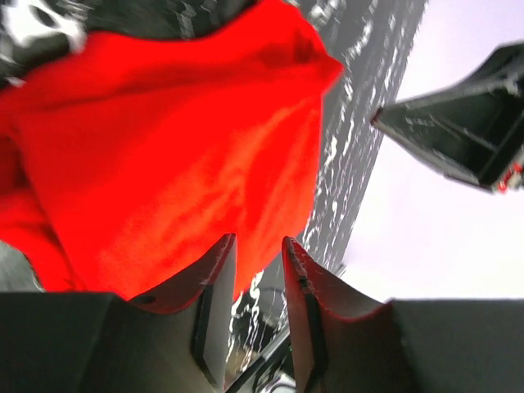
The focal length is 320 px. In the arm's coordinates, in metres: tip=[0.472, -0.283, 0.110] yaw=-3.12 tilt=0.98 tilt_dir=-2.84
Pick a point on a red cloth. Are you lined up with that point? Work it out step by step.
Red cloth: at (164, 147)
Spot straight below the gripper: (167, 194)
Offset right in the picture ~ 0.005 m
Offset up in the picture ~ 0.026 m
Picture right, in the arm's axes = (cos(yaw), sin(yaw)) = (cos(-3.12), sin(-3.12)) = (-1.000, -0.022)
Picture up, in the arm's axes = (-sin(yaw), cos(yaw)) = (0.022, -1.000)
Move = offset right * picture right + offset up * picture up = 0.005 * (-1.000, -0.022) + 0.026 * (0.022, -1.000) = (-0.004, -0.026) m
New position = tip + move = (0.472, -0.283) + (-0.004, -0.026) = (0.468, -0.309) m
Length of the move = sqrt((-0.004)**2 + (-0.026)**2) = 0.026 m
Lined up (within 0.02 m)? 0.026 >= 0.02, so no
